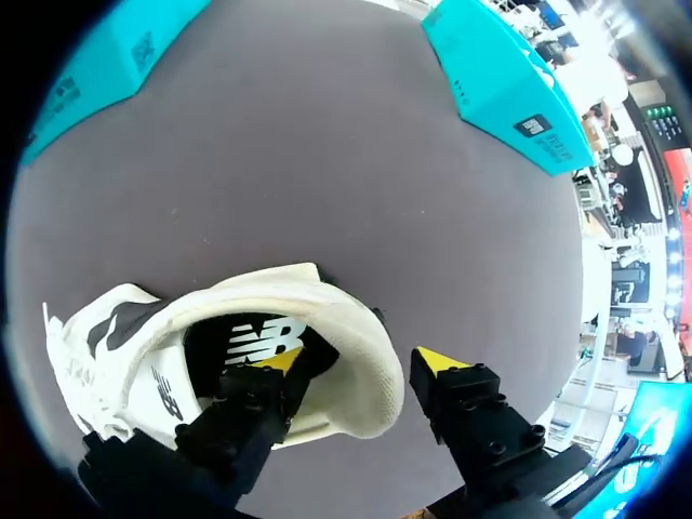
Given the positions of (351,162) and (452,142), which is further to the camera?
(452,142)

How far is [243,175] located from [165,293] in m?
0.110

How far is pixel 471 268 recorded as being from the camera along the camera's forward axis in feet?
0.776

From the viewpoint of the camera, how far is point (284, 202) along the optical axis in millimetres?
162

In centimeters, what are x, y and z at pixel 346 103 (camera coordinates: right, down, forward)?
(-1.5, -16.1, 18.3)

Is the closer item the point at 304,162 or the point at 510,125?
the point at 304,162

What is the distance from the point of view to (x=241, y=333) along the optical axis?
0.383 ft

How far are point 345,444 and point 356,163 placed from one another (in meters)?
0.266

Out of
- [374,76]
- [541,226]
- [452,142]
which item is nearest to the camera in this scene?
[374,76]

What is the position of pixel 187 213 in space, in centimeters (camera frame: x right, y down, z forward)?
(-13.1, -4.0, 13.2)

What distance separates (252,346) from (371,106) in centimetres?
23.8

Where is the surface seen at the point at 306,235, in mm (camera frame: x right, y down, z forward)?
(-42, -23, 169)

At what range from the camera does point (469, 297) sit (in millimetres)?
235

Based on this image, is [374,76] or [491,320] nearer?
[374,76]

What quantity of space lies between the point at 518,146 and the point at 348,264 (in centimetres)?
36.8

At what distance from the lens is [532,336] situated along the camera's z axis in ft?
1.008

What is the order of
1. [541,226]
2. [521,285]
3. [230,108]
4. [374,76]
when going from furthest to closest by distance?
[541,226] > [521,285] > [374,76] > [230,108]

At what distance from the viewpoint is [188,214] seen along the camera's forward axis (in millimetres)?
133

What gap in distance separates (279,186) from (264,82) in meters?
0.119

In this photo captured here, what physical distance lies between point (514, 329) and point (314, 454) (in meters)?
0.312

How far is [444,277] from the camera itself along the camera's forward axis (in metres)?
0.220

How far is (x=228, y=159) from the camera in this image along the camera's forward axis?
0.144 meters

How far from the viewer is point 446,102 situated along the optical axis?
9.39 inches
